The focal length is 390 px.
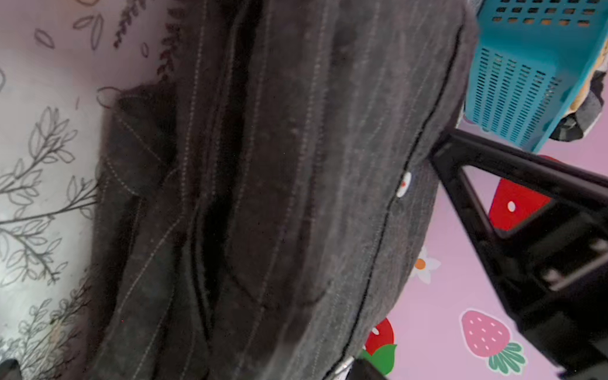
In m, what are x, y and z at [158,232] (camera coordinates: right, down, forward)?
(-0.037, 0.011, 0.096)

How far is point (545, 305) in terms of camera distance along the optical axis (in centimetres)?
20.5

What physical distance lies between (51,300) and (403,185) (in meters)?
0.145

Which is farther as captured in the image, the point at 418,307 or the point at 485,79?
the point at 418,307

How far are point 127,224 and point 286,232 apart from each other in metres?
0.046

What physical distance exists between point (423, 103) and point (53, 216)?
0.137 meters

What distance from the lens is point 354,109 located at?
103mm

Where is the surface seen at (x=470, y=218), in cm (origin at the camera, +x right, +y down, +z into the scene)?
(7.5, 1.1, 22.3)

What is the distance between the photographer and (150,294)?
0.099 meters

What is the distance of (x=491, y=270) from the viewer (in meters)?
0.217

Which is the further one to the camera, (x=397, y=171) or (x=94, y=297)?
(x=397, y=171)

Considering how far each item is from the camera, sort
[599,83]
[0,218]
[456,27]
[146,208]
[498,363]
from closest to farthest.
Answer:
[0,218] < [146,208] < [456,27] < [599,83] < [498,363]

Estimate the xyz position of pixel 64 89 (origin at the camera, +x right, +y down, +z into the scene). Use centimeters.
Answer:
(-5.5, -2.1, 7.9)

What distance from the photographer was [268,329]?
9.4 cm

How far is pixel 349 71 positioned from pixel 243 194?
37 millimetres

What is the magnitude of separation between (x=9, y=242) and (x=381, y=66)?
103 mm

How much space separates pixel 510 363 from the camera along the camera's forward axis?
74.6 cm

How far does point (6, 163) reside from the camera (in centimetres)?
7.2

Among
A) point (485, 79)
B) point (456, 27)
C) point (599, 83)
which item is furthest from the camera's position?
point (599, 83)

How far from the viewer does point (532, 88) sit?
512 mm

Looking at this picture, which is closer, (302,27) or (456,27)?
(302,27)

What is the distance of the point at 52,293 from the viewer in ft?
0.324

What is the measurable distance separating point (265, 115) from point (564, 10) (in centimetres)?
46.3
